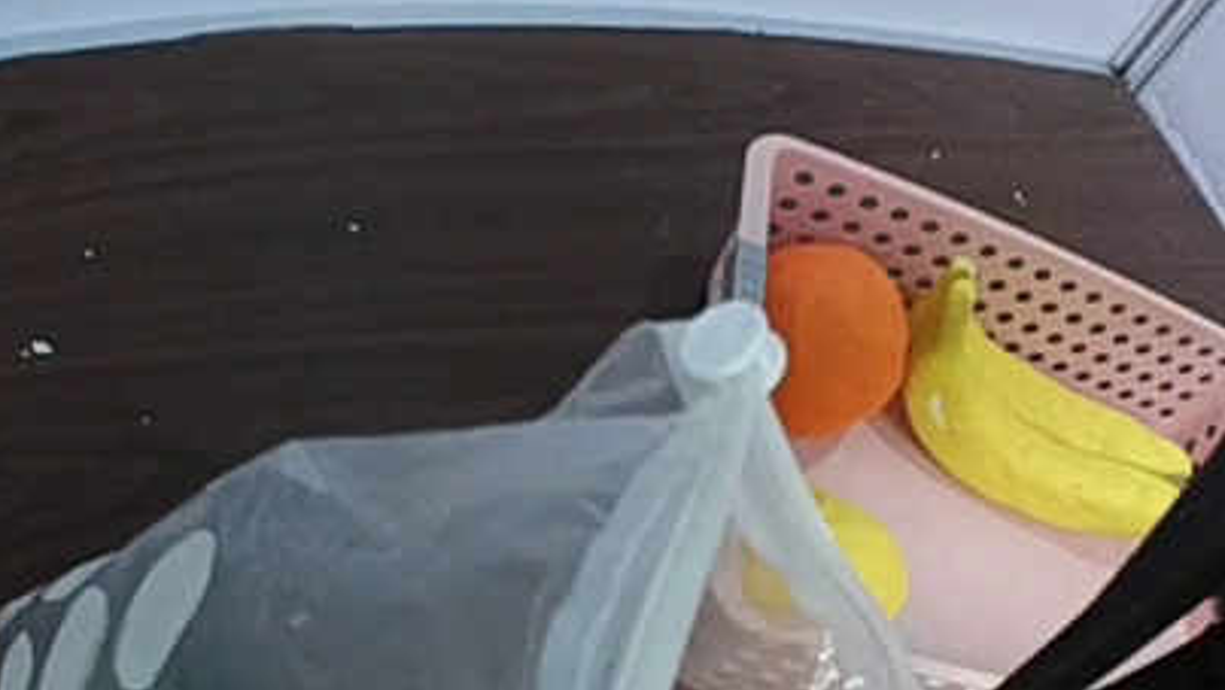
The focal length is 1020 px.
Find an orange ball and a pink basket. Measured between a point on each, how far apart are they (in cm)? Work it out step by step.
Orange ball: pixel (834, 305), depth ≈ 36.5 cm
Pink basket: pixel (1004, 579), depth ≈ 41.6 cm
Gap across the image ≈ 14.1 cm
Depth gap = 41.6 − 36.5 = 5.1 cm
Distance = √(gap across the image² + depth gap²) = √(14.1² + 5.1²) = 15.0 cm
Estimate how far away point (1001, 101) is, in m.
0.603
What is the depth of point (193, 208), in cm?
39.8
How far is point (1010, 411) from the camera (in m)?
0.417
